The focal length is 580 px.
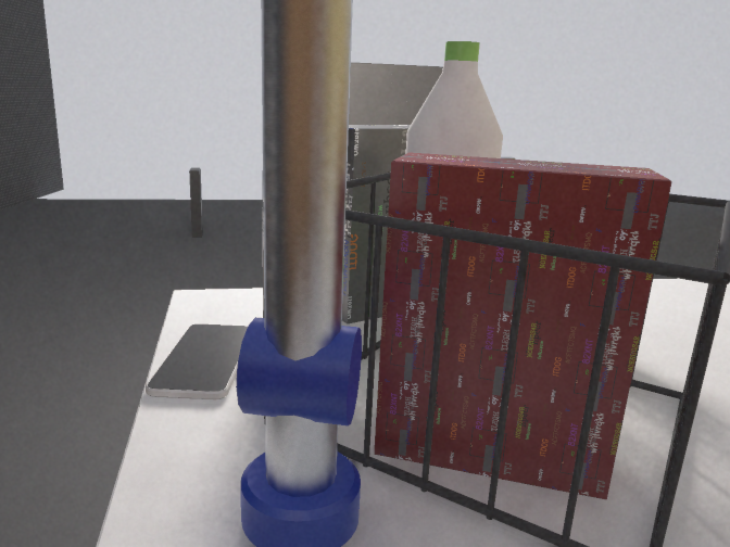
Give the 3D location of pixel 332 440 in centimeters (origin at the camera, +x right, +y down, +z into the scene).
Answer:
(-1.9, 10.0, 34.9)

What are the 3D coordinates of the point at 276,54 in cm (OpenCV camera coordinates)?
(-4.2, -10.3, 27.3)

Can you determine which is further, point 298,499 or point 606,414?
point 606,414

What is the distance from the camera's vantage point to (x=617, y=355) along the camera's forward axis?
0.383 m

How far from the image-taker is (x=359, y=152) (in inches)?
25.16

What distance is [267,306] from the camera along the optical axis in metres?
0.320

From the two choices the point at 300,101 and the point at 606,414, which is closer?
the point at 300,101

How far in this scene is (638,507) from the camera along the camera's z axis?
1.343 feet

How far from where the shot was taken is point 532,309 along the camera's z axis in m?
0.388

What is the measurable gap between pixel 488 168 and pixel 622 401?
178mm

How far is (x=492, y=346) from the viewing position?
1.320ft

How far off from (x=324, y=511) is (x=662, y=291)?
2.356 ft

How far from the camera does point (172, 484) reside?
0.404 metres

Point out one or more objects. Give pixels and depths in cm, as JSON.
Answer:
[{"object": "phone", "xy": [200, 364], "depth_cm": 56.2}, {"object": "box", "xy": [486, 306], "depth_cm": 39.5}]

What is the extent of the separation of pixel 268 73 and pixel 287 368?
0.153 m

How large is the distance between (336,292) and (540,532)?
20.4cm

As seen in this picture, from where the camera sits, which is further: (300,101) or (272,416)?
(272,416)

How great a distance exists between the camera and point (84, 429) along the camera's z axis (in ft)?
5.304
